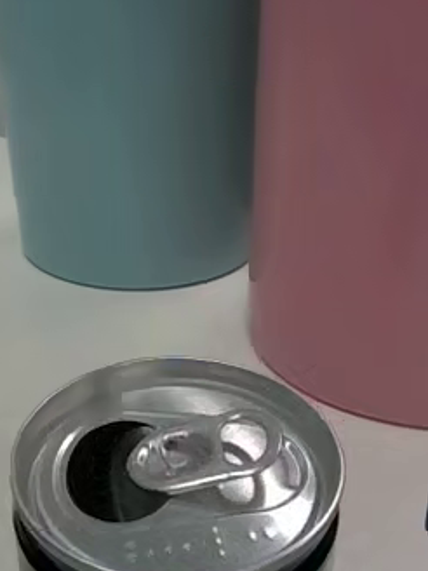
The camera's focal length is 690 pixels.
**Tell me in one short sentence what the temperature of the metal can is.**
The can's temperature can't be told from a photo.

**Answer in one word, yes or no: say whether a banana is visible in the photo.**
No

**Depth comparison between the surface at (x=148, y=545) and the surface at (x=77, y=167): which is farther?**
Looks like the surface at (x=77, y=167).

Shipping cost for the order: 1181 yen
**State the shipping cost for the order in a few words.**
1181 yen

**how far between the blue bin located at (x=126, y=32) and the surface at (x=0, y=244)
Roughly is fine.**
Straight line: 170 millimeters.

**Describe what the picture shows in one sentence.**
An opened silver-topped drink can stands on a pale surface in front of a blue-green cylindrical object and a pink one.

